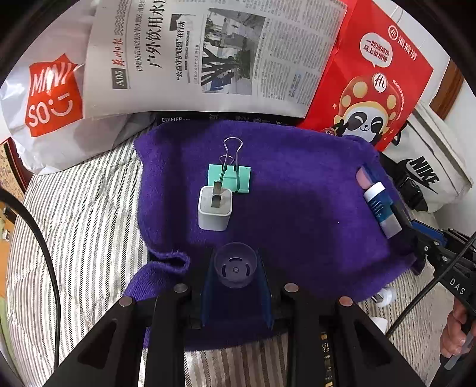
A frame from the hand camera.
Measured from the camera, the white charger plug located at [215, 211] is 0.138 m away.
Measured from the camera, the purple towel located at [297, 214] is 0.183 m away.
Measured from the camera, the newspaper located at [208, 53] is 0.135 m away.
